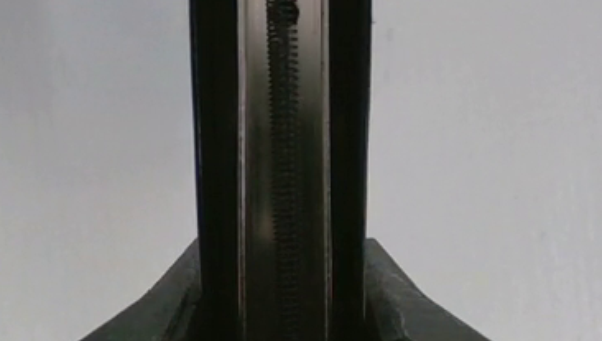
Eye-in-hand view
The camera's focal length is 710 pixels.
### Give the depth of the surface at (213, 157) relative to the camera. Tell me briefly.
About 0.090m.

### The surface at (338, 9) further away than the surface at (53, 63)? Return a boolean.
False

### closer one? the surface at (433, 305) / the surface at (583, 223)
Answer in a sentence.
The surface at (433, 305) sits closer.

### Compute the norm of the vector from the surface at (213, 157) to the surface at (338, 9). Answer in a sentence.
My estimate is 0.024m.

